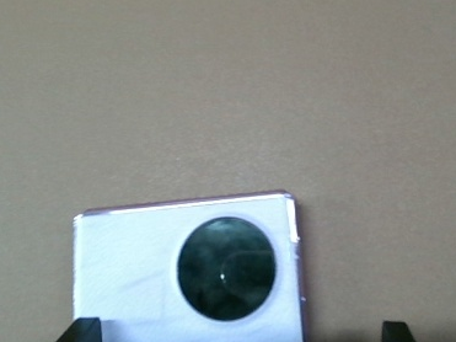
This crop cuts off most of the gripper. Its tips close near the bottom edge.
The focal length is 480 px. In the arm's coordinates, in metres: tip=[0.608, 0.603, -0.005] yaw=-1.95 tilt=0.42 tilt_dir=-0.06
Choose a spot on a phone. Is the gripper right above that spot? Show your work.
Phone: pixel (191, 283)
Spot straight below the gripper: (245, 332)
Gap right in the image: about -0.014 m
Gap up in the image: about 0.017 m
Image right, in the arm's axes = (cos(yaw), sin(yaw)) = (cos(-1.95), sin(-1.95)) = (-0.370, -0.929)
Image up, in the arm's axes = (-sin(yaw), cos(yaw)) = (0.929, -0.370)
Move = gap right * image right + gap up * image up = -0.014 * (-0.370, -0.929) + 0.017 * (0.929, -0.370) = (0.021, 0.007) m
Target = tip + move = (0.608, 0.603) + (0.021, 0.007) = (0.629, 0.610) m
Distance to move = sqrt(0.021^2 + 0.007^2) = 0.022 m
Lined up (within 0.02 m)? 0.022 >= 0.02, so no
